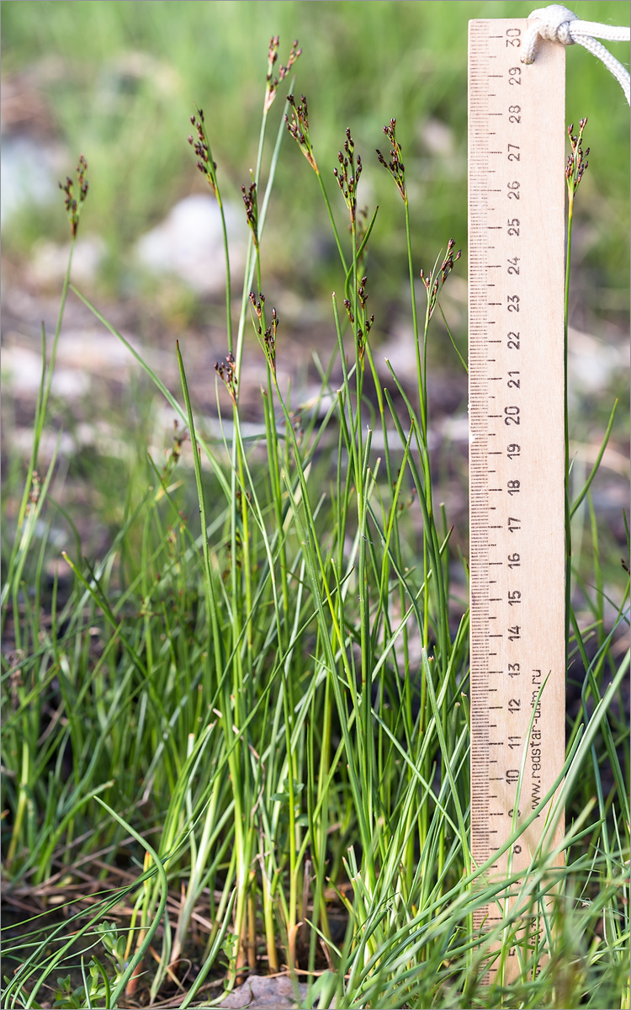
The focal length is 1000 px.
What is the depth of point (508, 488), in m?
0.283
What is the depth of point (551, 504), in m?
0.283
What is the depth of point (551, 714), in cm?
28.2
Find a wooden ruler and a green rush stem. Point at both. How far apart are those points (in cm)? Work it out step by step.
Wooden ruler: pixel (518, 429), depth ≈ 28.3 cm
Green rush stem: pixel (364, 574), depth ≈ 26.6 cm
Offset across the image ≈ 5.9 cm
Depth offset = 28.3 - 26.6 = 1.7 cm
Distance = √(offset across the image² + depth offset²) = √(5.9² + 1.7²) = 6.1 cm
